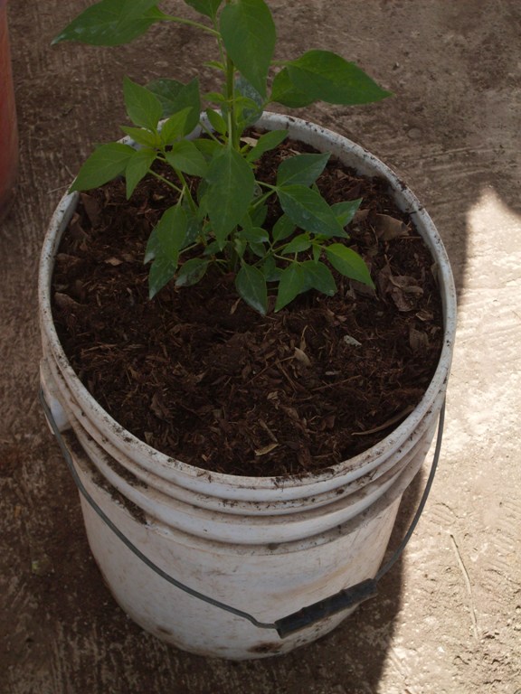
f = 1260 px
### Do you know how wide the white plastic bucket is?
279 mm

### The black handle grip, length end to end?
85 mm

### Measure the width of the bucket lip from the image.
288 mm

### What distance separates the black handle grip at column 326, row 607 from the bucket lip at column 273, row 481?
179 mm

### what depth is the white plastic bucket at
867 mm

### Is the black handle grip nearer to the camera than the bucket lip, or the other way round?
the bucket lip

